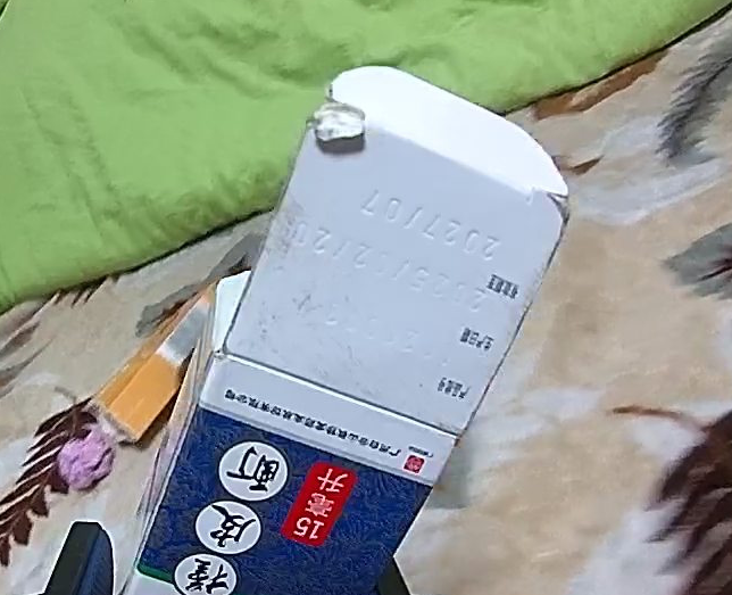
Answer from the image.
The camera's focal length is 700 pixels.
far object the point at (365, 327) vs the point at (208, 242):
point at (208, 242)
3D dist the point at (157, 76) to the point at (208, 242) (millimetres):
171
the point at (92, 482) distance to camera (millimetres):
367
